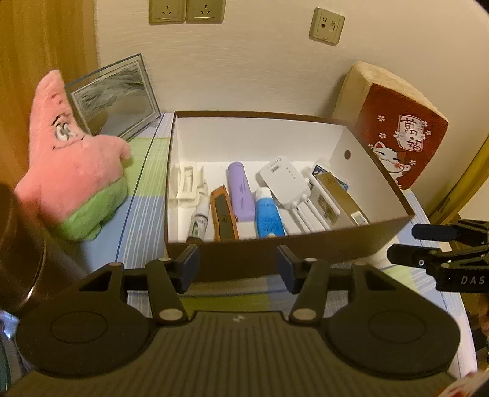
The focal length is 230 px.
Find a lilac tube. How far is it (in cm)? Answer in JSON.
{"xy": [241, 197], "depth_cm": 38.0}
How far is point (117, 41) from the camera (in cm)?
39.3
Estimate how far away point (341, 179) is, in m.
0.39
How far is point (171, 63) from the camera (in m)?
0.47
